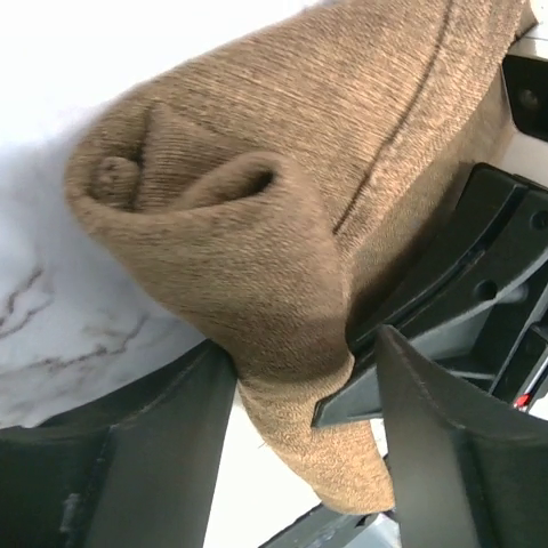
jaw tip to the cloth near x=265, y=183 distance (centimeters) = 6.4
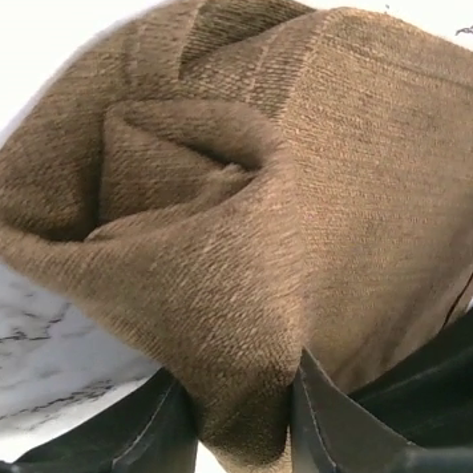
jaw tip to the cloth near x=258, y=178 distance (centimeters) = 6.2
